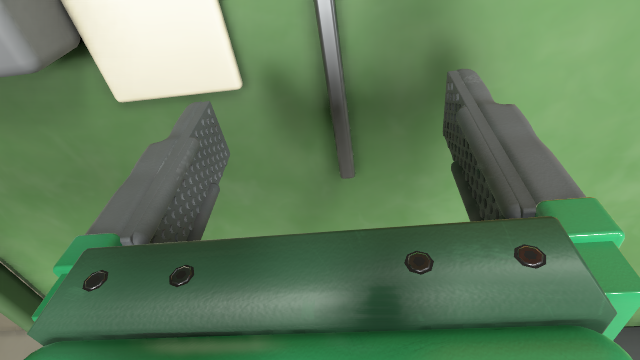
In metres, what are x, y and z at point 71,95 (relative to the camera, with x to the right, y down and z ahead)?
(-0.174, -0.059, 0.250)

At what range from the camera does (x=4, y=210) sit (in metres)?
0.331

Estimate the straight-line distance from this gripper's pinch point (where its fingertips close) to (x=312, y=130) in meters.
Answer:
0.110

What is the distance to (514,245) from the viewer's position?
0.061 metres

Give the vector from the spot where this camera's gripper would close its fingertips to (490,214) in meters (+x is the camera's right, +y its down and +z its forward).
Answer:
(0.045, 0.037, -0.050)

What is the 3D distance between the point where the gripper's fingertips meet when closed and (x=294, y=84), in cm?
9.6

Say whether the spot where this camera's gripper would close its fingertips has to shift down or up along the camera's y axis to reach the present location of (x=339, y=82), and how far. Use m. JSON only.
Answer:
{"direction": "up", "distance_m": 0.035}

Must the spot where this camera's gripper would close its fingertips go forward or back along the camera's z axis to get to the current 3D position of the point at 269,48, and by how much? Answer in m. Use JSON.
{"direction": "forward", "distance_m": 0.071}

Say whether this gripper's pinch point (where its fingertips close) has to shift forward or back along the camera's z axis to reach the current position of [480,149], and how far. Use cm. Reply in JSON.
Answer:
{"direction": "back", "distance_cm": 5.3}

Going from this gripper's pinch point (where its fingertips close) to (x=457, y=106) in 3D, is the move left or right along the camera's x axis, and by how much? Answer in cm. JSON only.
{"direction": "right", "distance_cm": 4.4}

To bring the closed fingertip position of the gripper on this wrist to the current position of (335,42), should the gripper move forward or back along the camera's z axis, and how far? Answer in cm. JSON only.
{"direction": "forward", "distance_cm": 5.9}

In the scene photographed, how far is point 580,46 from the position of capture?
213 mm

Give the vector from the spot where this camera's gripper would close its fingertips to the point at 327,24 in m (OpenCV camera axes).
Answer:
(0.001, -0.062, 0.053)

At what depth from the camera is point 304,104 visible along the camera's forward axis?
9.71 inches

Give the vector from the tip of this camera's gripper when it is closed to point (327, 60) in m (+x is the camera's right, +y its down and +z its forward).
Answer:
(0.001, -0.046, 0.067)

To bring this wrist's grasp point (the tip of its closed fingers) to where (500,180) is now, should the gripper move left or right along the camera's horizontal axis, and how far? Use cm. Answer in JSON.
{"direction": "right", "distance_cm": 4.1}

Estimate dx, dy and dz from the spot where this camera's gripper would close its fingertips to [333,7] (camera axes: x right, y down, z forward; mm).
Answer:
(4, -69, 47)

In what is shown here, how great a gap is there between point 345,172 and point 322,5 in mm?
120
